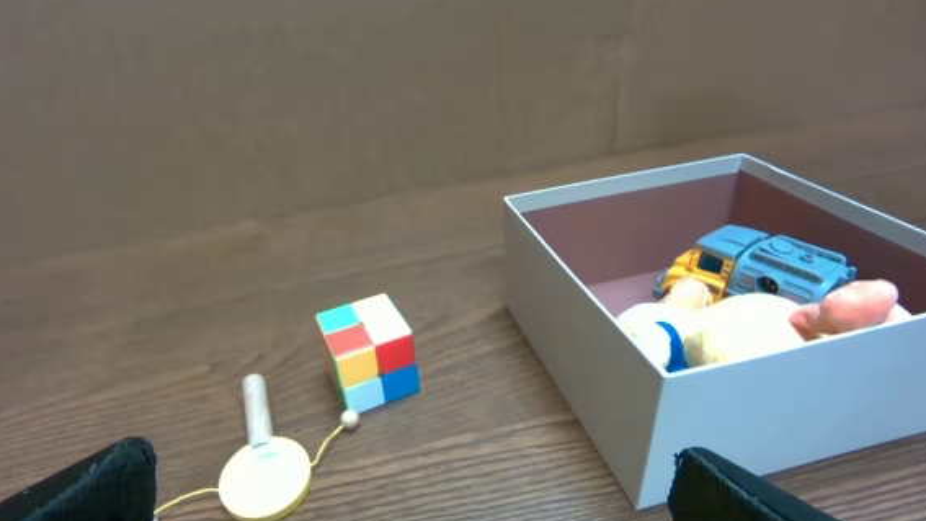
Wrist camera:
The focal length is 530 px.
For alignment with the colour cube at pixel (366, 332), would you move the gripper left or right?
Left.
By how much should the gripper move forward to bring its tips level with the toy truck at pixel (743, 260)?
Roughly 224 millimeters ahead of the tips.
With respect to the gripper, is the toy truck at pixel (743, 260) located on the left or on the right?
The toy truck at pixel (743, 260)? right.
How far away along the pointing direction is the colour cube at pixel (366, 332) from the gripper fingertips?
The colour cube at pixel (366, 332): 206 millimeters.
